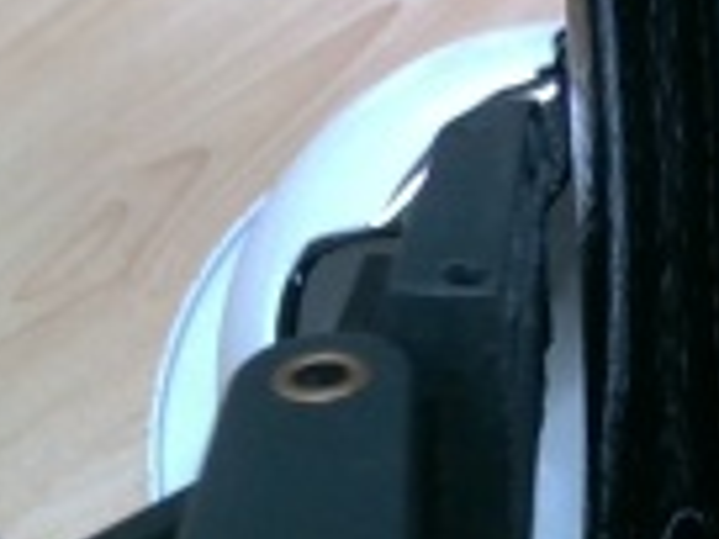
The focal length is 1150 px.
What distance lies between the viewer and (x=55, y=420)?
1.004ft

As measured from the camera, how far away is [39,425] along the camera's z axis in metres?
0.306

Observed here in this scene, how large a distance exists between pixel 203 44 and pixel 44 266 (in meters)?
0.076

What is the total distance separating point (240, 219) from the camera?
0.317 meters

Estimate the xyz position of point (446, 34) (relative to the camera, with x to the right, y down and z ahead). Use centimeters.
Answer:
(2.6, -7.0, 33.8)

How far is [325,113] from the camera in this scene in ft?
1.087

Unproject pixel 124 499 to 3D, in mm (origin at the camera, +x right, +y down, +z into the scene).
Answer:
(-54, 54, 297)

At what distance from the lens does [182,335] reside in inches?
11.87

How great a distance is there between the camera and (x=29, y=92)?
1.117 ft

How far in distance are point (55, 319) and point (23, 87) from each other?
71 mm

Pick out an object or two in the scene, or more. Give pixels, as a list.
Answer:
- black wallet (695, 150)

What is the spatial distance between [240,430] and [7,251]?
26.8 cm

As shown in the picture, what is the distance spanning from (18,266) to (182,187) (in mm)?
45

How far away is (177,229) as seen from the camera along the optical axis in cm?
32.2

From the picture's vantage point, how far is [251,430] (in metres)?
0.069
